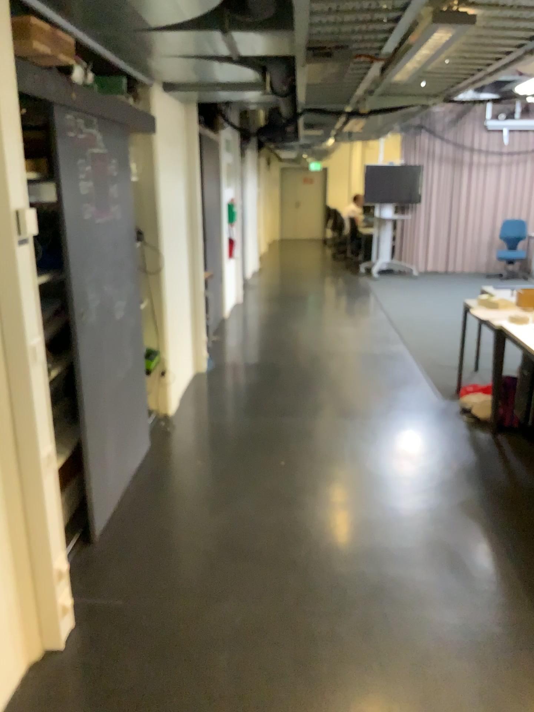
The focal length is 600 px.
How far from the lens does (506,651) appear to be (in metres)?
2.13

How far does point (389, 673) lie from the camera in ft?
6.66

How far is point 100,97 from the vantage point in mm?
2658

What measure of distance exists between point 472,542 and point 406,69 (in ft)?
7.09

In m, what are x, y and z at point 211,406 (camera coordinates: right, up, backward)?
(-0.42, -0.38, -4.47)

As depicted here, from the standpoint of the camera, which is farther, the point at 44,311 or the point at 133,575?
the point at 44,311

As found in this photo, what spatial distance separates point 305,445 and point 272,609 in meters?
1.54

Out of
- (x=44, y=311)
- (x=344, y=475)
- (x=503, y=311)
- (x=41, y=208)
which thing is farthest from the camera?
(x=503, y=311)

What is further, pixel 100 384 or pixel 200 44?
pixel 100 384

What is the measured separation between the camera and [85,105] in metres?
2.48

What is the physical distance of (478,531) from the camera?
284 cm

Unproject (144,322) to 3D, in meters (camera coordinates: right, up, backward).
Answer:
(-0.82, 0.22, -4.01)

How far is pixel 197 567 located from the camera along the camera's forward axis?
8.50 ft

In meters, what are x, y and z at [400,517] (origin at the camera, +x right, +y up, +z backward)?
(0.66, -0.80, -2.97)

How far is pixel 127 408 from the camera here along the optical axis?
10.7 ft

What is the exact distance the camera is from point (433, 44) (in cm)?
227

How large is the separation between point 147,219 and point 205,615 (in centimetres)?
252

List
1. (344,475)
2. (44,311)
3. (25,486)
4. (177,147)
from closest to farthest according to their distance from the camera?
(25,486)
(44,311)
(344,475)
(177,147)

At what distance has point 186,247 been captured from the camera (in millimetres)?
4450

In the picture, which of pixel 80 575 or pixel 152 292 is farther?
pixel 152 292

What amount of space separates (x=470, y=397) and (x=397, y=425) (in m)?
0.52

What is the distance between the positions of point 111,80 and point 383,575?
2.80m

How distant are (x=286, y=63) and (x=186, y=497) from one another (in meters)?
2.27
